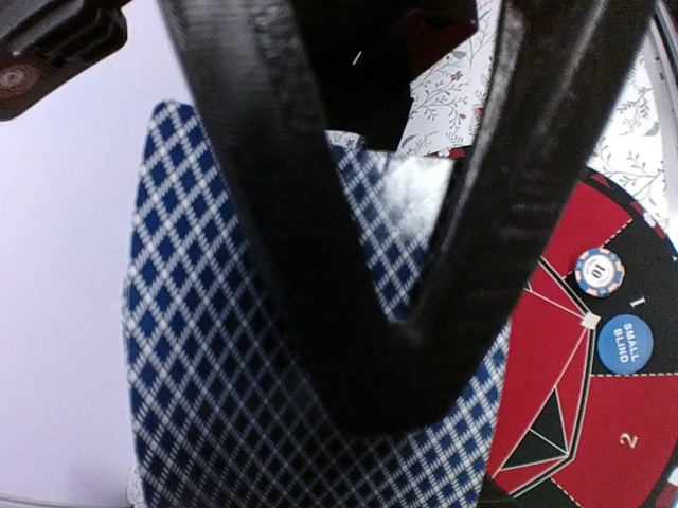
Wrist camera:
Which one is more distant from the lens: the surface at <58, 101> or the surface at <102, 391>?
surface at <102, 391>

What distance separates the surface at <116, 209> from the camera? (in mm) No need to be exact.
533

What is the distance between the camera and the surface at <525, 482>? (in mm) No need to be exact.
221

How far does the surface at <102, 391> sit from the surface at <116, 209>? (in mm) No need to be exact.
326

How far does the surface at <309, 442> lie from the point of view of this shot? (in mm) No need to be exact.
45

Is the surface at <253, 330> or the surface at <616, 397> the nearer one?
surface at <253, 330>

